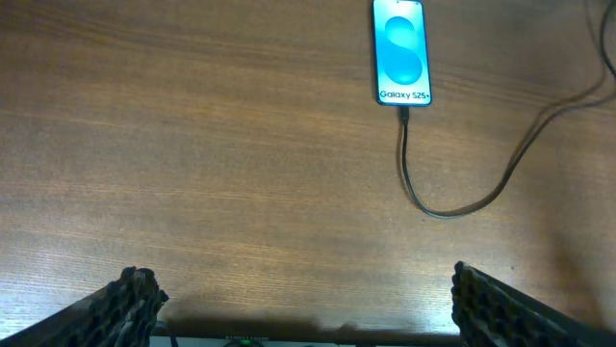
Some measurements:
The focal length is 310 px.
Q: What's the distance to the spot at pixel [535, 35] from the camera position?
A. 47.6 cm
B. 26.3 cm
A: A
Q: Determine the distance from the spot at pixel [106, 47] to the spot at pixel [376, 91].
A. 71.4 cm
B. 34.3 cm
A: B
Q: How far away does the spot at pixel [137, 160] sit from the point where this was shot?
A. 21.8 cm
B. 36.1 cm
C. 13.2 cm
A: B
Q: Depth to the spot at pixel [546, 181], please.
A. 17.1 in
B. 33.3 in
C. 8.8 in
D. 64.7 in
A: A
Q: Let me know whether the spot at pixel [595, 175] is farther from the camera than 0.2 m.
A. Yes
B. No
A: A
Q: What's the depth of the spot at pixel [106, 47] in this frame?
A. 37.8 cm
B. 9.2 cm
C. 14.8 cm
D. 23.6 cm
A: A
